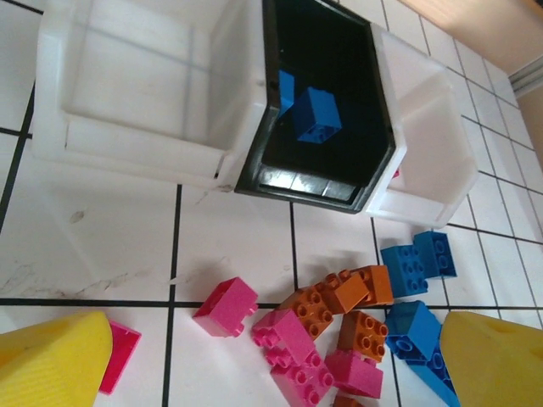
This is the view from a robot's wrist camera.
Q: What is the distance between the camera and the white tray at (x=428, y=127)?
A: 377mm
Q: Which object has the greater depth, the black tray at (x=339, y=182) or point (x=175, y=370)?
A: The black tray at (x=339, y=182)
Q: Please report the distance between the lens and point (x=303, y=320).
A: 241mm
Q: How far off is the black tray at (x=339, y=182) from point (x=237, y=315)?
A: 134mm
Q: If I drew a straight line from point (x=204, y=105) to the white tray at (x=428, y=127), how long would it be?
A: 253mm
Q: Report the depth difference of point (x=327, y=23) with respect to point (x=237, y=315).
A: 100mm
Q: Which has more distance from the camera: point (x=53, y=253) or point (x=204, y=105)?
A: Point (x=204, y=105)
